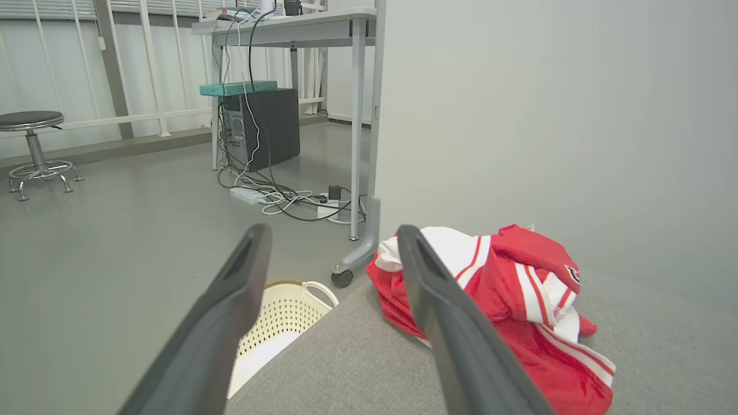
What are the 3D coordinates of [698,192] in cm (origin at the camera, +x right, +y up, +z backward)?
(57.0, 2.7, -58.2)

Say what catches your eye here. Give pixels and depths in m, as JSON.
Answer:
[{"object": "stool", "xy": [32, 148], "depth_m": 1.443}]

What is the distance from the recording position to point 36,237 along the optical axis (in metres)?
1.194

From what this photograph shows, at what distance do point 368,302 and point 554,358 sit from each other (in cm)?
19.1

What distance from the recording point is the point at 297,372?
0.296 meters

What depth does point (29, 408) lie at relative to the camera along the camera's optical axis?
0.598 meters

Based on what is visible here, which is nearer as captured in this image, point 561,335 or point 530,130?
point 561,335

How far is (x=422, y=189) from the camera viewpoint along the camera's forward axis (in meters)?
0.916

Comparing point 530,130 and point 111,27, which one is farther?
point 111,27

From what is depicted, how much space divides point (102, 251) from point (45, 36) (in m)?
1.590

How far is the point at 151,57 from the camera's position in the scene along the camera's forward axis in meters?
2.159

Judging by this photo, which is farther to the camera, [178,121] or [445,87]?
[178,121]

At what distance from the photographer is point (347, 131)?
2.958 m

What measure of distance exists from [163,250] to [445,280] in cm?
131.4

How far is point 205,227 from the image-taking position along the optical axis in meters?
1.315

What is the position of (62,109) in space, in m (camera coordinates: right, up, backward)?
(-1.952, 0.631, -1.898)

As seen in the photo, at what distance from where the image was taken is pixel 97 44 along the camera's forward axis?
193.0 cm

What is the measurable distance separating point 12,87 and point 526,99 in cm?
259.6
